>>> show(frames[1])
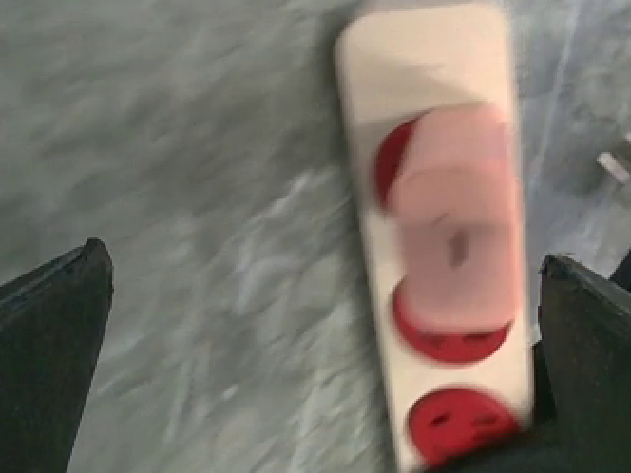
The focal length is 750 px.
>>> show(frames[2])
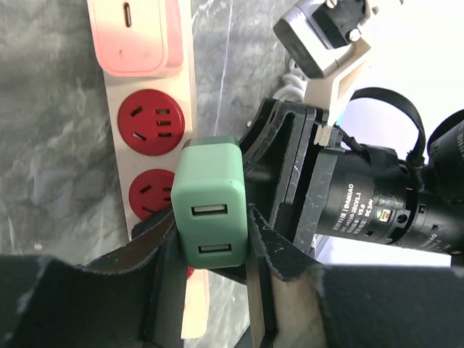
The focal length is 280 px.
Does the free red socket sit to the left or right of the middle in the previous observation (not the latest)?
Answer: right
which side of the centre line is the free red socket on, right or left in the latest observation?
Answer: left
